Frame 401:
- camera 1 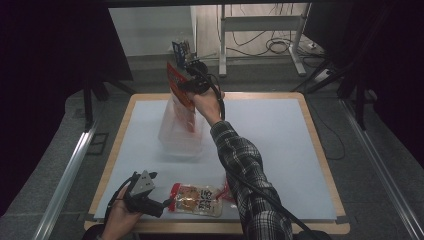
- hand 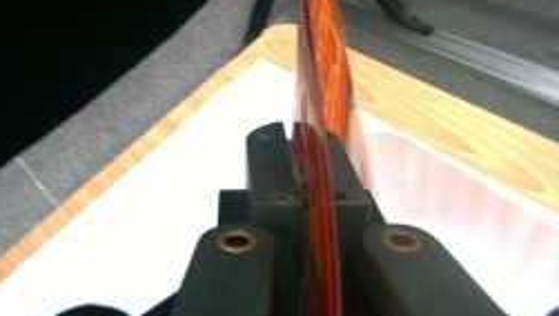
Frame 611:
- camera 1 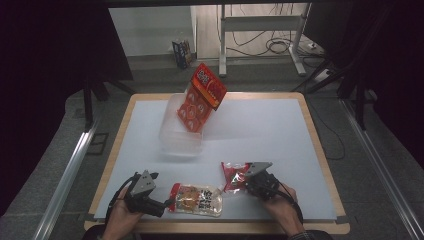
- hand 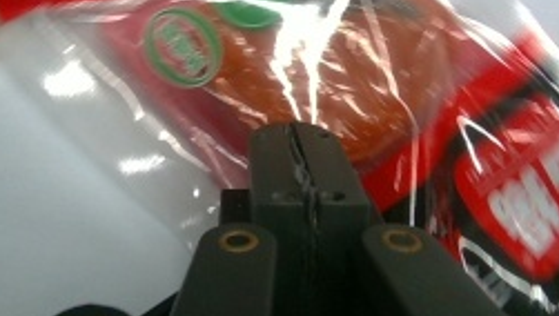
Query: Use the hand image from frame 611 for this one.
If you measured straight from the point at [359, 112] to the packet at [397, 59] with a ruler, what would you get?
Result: Roughly 0.6 inches in a straight line.
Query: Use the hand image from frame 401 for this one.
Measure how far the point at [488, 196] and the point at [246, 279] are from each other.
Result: About 7.8 inches, straight-line.
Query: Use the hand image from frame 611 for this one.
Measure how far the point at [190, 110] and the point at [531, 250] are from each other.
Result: Around 3.0 inches.
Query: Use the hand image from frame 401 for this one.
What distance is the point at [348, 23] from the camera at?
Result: Maybe 55.8 inches.
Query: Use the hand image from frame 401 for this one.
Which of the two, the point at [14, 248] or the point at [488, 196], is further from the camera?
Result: Looks like the point at [14, 248].
